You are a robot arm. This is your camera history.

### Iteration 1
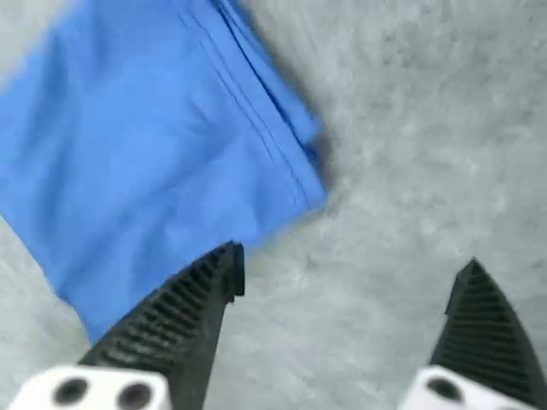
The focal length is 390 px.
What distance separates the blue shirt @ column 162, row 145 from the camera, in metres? Close to 0.224 meters.

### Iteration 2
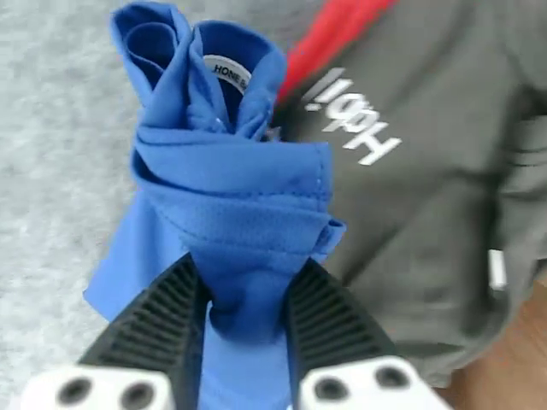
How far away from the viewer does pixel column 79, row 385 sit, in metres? Its depth is about 0.074 meters.
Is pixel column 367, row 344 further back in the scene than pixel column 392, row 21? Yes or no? No.

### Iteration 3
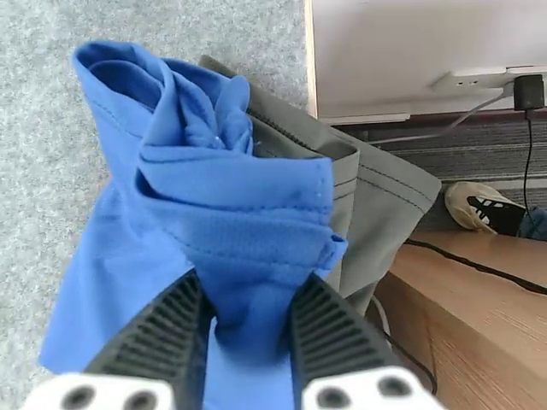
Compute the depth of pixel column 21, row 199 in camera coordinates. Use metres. That's 0.242 meters.
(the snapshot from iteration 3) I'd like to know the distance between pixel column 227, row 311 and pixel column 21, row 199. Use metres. 0.193 meters or so.
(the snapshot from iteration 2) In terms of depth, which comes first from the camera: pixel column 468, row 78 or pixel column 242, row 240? That would be pixel column 242, row 240.

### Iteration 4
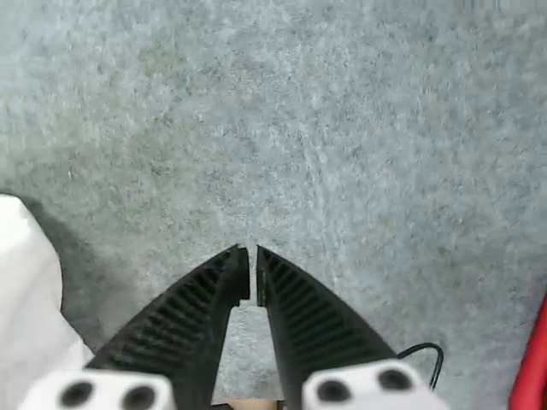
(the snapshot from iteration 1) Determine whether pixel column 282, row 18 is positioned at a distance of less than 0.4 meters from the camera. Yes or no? Yes.
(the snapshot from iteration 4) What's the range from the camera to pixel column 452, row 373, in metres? Maybe 0.273 meters.

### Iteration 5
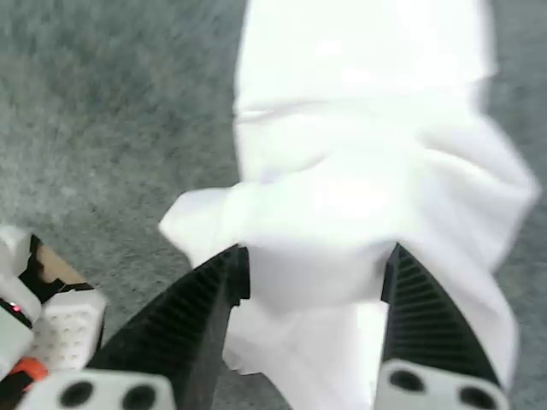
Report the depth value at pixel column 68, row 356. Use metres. 0.237 meters or so.
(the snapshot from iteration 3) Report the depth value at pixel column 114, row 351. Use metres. Maybe 0.084 meters.
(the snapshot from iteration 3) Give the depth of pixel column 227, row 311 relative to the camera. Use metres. Maybe 0.114 meters.
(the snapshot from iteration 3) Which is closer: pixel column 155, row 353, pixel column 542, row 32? Closer: pixel column 155, row 353
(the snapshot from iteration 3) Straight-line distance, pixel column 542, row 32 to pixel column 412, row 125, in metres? I'd say 0.421 meters.
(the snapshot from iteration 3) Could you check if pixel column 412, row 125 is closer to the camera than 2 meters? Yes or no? Yes.
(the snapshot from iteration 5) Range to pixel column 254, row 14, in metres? The depth is 0.167 meters.
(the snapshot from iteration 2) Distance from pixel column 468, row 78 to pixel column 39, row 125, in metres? I'd say 0.220 meters.
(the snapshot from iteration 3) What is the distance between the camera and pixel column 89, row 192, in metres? Depth: 0.239 meters.
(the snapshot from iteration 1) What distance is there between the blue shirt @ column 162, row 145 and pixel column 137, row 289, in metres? About 0.094 meters, straight-line.
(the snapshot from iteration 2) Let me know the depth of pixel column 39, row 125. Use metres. About 0.206 meters from the camera.
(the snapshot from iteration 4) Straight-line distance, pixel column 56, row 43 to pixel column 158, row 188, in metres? Just about 0.101 meters.
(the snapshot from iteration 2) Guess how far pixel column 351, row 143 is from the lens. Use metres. Roughly 0.199 meters from the viewpoint.
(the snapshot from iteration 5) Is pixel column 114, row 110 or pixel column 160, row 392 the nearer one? Pixel column 160, row 392 is nearer the lens.
